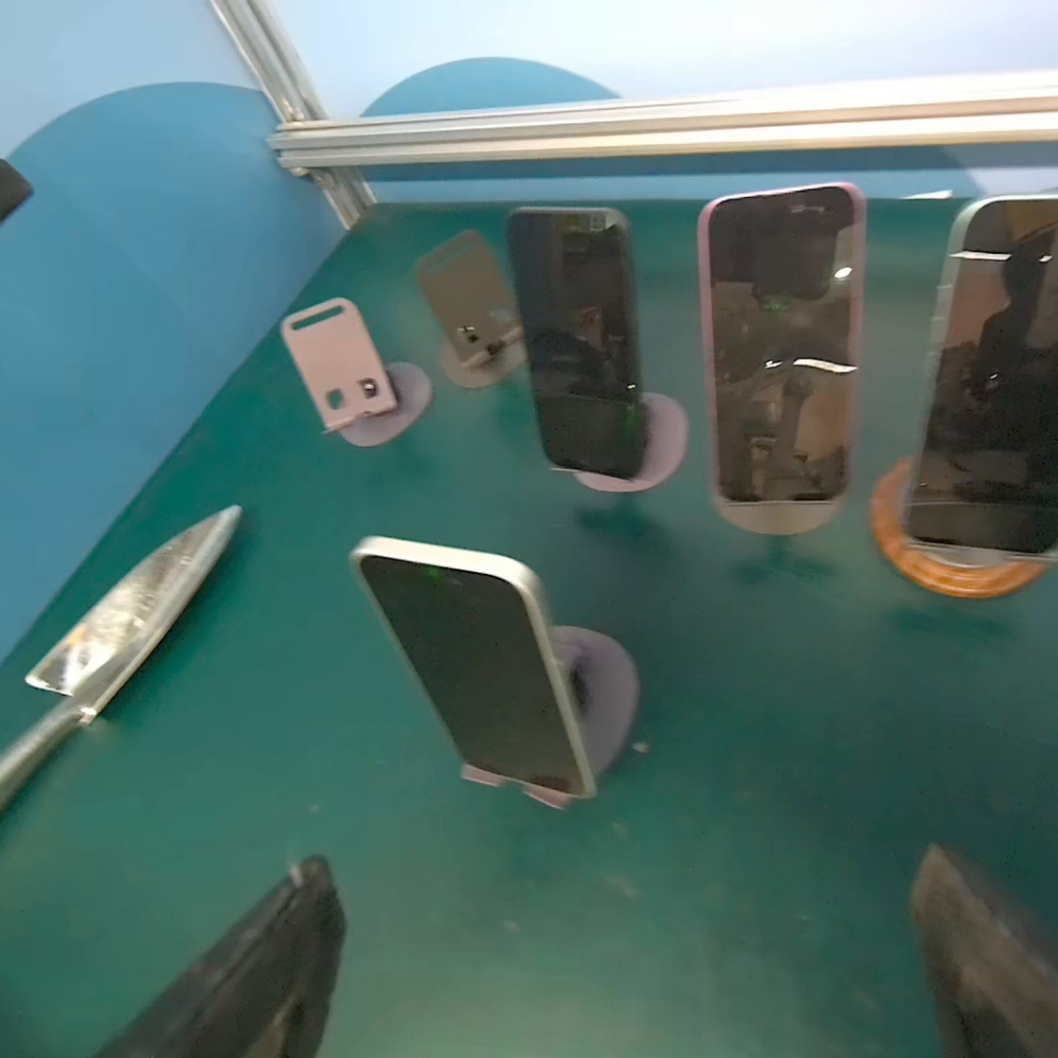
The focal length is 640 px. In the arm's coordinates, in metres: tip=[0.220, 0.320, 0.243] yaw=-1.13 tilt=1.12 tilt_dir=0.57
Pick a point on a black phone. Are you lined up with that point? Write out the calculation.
Black phone: pixel (569, 246)
Spot straight below the gripper: (746, 972)
Offset right in the image ≈ -0.039 m
Offset up in the image ≈ 0.285 m
Image right, in the arm's axes = (cos(yaw), sin(yaw)) = (cos(-1.13), sin(-1.13)) = (0.427, -0.904)
Image up, in the arm's axes = (-sin(yaw), cos(yaw)) = (0.904, 0.427)
Move = offset right · image right + offset up · image up = -0.039 · (0.427, -0.904) + 0.285 · (0.904, 0.427) = (0.241, 0.157) m
Goal = tip + move = (0.220, 0.320) + (0.241, 0.157) = (0.461, 0.477) m
Length of the move = √(0.241² + 0.157²) = 0.288 m
Lined up (within 0.02 m)? 0.288 ≥ 0.02, so no
